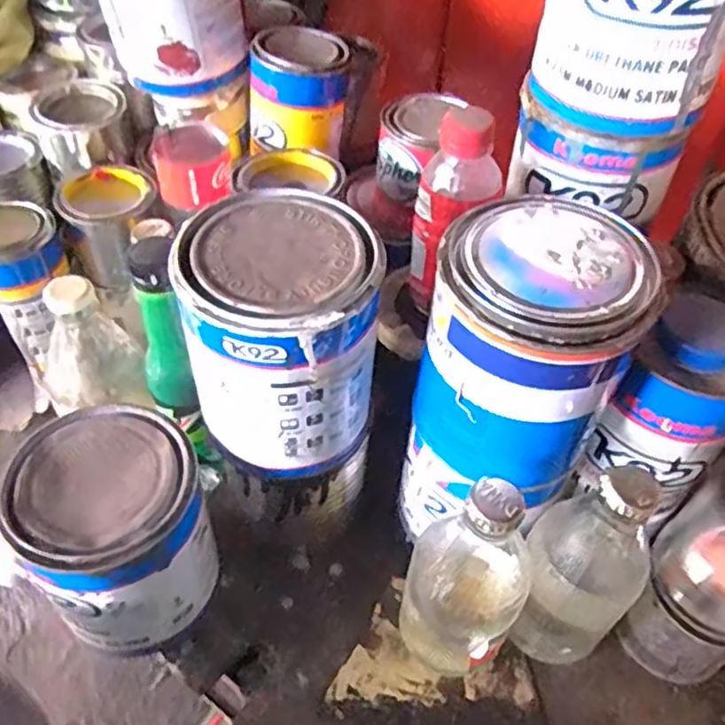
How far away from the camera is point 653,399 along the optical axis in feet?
1.172

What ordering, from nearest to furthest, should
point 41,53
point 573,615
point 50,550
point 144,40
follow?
point 50,550 → point 573,615 → point 144,40 → point 41,53

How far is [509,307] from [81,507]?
24.4 cm

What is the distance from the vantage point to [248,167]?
45.3 cm

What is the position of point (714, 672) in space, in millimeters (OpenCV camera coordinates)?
(224, 197, 428)

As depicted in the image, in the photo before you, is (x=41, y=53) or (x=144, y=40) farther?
(x=41, y=53)

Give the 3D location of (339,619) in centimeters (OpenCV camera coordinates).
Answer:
(-1.5, 17.4, 45.7)

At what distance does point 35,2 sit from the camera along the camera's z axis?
1.932ft

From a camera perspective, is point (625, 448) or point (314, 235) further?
point (625, 448)

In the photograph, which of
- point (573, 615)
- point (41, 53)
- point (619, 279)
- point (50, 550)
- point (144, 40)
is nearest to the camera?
point (619, 279)

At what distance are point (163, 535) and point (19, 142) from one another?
0.408 meters

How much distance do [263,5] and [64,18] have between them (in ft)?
0.575

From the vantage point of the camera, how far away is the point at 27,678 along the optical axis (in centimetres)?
124.0

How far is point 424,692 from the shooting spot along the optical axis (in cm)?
42.5

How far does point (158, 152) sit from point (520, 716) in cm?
45.3

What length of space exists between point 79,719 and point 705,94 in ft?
4.497

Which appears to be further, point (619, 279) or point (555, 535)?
point (555, 535)

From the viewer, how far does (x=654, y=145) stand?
391mm

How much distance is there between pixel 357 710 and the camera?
0.416 meters

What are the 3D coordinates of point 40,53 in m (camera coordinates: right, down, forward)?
(-0.287, -0.275, 0.600)

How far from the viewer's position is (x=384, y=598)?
464mm

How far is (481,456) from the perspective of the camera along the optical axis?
1.193 ft

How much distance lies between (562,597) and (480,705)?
0.109 metres
